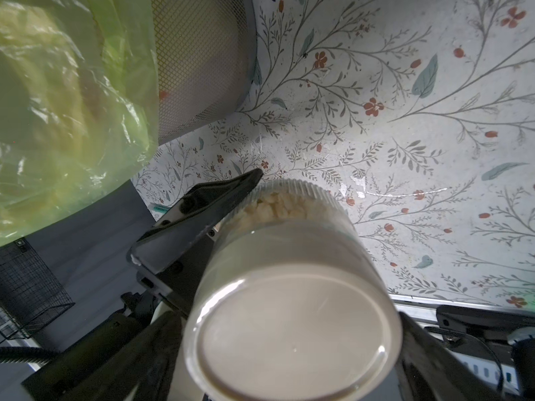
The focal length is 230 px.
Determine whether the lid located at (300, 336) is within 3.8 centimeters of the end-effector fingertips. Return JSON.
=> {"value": true}
